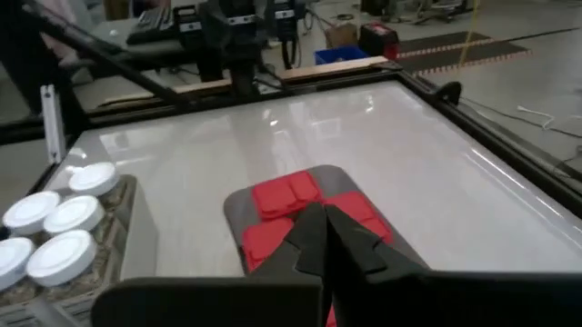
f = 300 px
Operator: In the gripper's own coordinates, how far up or down is the jar at (67, 262) from its approach axis, in millimetres?
Robot: down 94 millimetres
Operator: how far is the jar at (67, 262) in front of gripper along the direction its pointing
(Unit: millimetres)
Robot: about 87 millimetres
Operator: In which direction and by how much should the end effector translate sideways to align with the jar at (67, 262), in millimetres?
Robot: left 186 millimetres
